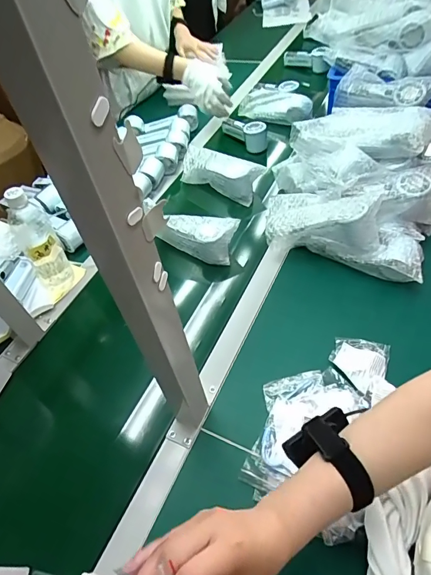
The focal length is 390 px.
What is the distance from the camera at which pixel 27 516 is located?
2.442 ft

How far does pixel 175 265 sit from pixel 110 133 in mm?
607

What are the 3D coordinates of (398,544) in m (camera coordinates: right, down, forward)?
(0.181, 0.253, 0.384)

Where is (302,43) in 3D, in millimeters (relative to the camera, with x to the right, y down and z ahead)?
(293, -819, 1305)

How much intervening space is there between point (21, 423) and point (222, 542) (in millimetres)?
592

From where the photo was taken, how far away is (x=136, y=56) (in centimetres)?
96.9

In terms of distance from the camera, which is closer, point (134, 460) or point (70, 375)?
point (70, 375)

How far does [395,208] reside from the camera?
682 millimetres

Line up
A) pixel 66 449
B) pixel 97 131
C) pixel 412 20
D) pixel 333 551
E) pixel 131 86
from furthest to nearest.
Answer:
pixel 131 86 → pixel 66 449 → pixel 412 20 → pixel 333 551 → pixel 97 131

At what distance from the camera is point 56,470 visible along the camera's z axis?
32.29 inches

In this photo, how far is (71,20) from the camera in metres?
0.199

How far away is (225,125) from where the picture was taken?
1.043m

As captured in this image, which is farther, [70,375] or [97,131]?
[70,375]

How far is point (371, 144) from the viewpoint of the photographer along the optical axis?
0.709 meters

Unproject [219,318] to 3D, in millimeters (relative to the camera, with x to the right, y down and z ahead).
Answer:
(8, 57, 709)

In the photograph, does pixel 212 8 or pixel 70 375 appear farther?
pixel 212 8

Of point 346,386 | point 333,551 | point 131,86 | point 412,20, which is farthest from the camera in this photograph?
point 131,86

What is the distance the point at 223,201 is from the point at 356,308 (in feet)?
1.374

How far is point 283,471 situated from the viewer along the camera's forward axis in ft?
1.625

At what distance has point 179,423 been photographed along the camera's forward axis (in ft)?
1.887

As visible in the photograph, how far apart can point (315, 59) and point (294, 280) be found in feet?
2.571

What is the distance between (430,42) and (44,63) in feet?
2.693

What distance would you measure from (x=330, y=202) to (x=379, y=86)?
29.4 centimetres
